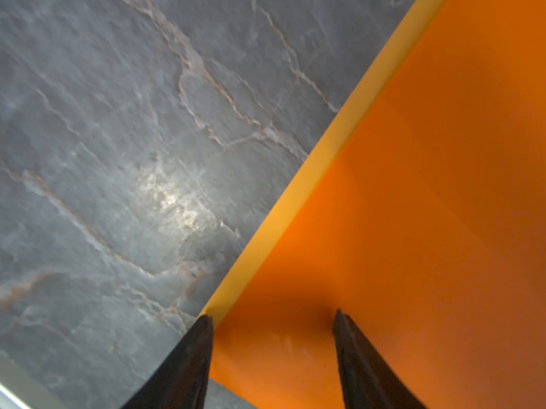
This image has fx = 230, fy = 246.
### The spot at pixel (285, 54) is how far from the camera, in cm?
8.0 cm

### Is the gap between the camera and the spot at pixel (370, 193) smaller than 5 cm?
no

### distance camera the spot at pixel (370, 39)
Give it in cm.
8.1 cm

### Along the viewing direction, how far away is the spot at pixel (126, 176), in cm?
8.5 cm

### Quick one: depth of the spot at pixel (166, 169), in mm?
85 mm

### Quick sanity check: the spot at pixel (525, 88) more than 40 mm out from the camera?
yes

